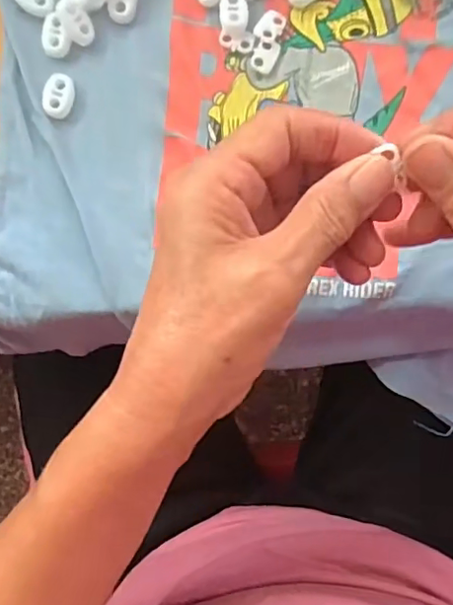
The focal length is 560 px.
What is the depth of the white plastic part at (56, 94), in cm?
29.7
